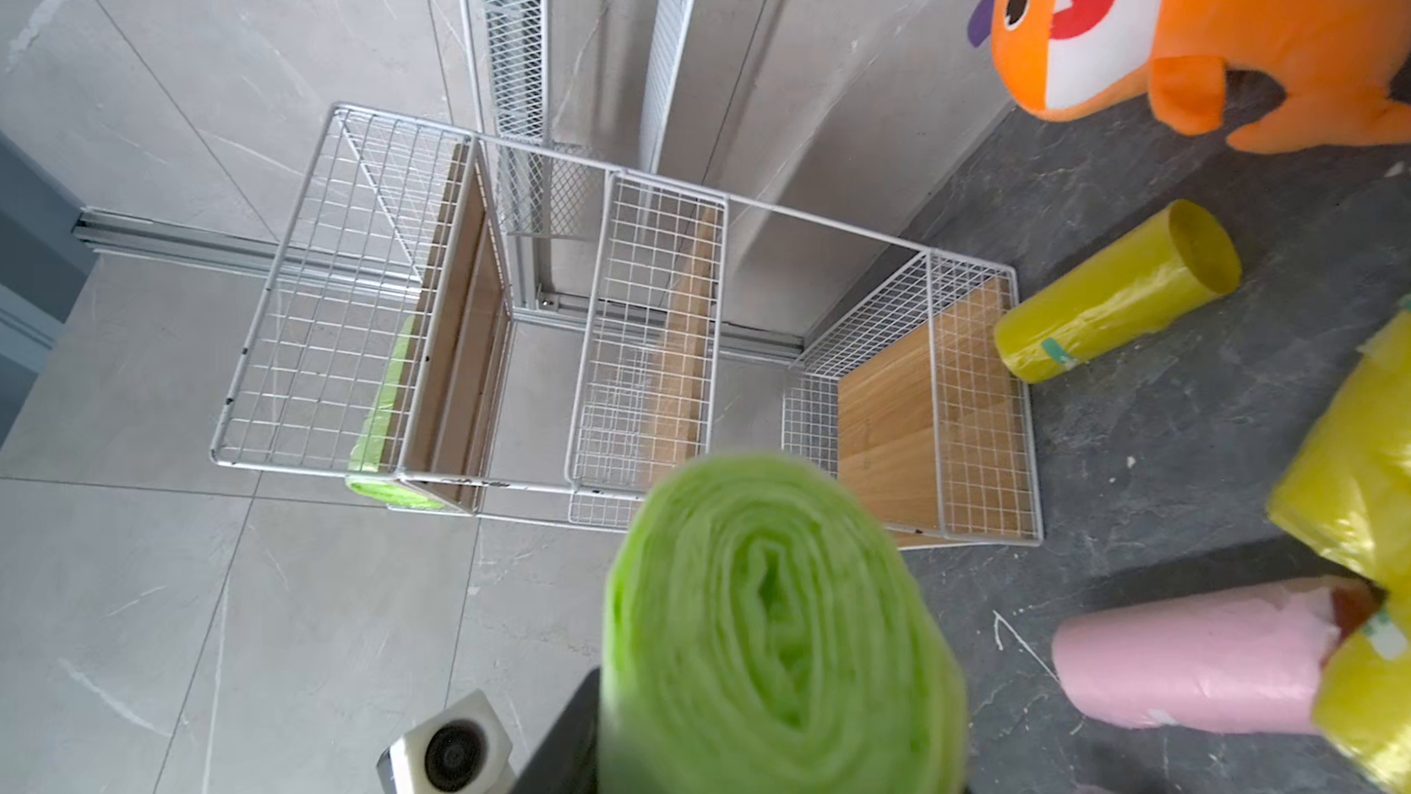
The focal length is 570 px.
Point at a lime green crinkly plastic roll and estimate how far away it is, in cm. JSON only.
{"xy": [750, 568], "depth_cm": 7.4}
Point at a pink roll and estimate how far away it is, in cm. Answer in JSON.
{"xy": [1217, 659], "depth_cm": 24.4}
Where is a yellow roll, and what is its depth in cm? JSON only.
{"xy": [1167, 269], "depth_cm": 28.8}
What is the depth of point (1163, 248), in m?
0.289
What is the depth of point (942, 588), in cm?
48.7
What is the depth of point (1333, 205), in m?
0.262
